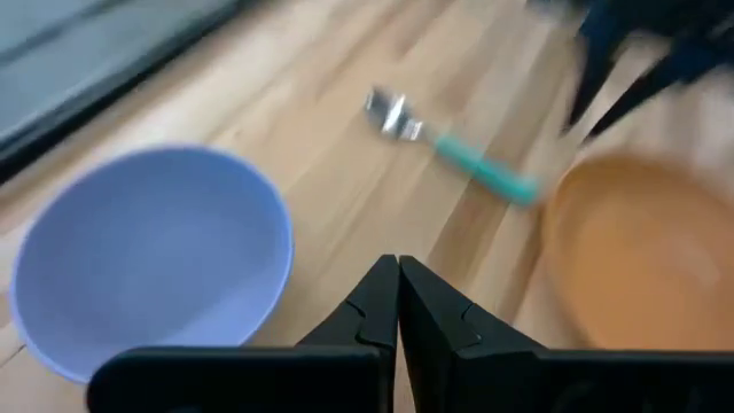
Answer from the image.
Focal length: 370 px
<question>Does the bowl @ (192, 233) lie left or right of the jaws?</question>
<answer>left</answer>
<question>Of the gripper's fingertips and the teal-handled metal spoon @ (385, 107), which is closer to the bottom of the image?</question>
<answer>the gripper's fingertips</answer>
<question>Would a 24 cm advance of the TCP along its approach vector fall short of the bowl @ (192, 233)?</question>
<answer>no</answer>
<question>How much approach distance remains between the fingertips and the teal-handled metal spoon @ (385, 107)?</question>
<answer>around 31.2 cm</answer>
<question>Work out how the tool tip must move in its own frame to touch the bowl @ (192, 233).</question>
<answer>14.1 cm to the left / 5.4 cm down / 15.2 cm forward</answer>
